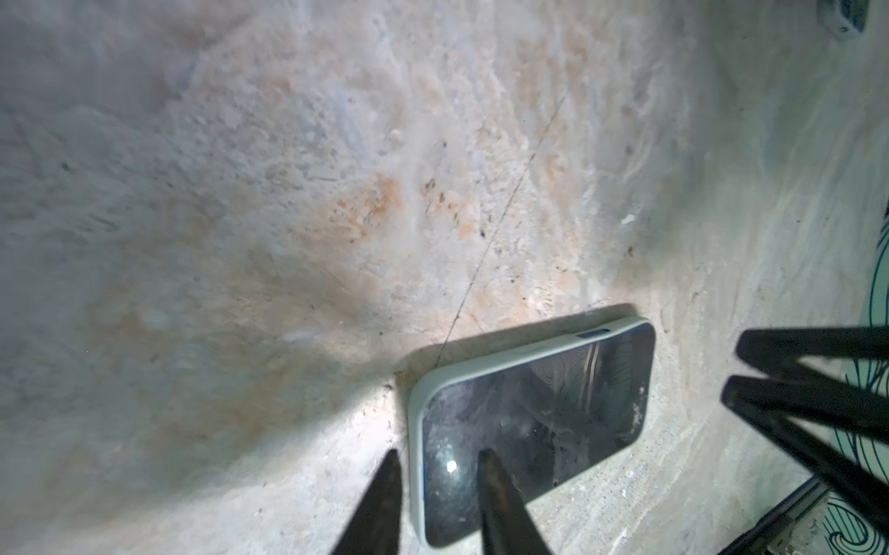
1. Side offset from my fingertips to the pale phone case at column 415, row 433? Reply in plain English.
The lateral shift required before the jaws line up with the pale phone case at column 415, row 433 is 7 mm to the left.
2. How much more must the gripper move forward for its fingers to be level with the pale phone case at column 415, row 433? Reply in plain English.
Only counting the approach direction, the pale phone case at column 415, row 433 is forward of the fingertip plane by 20 mm.
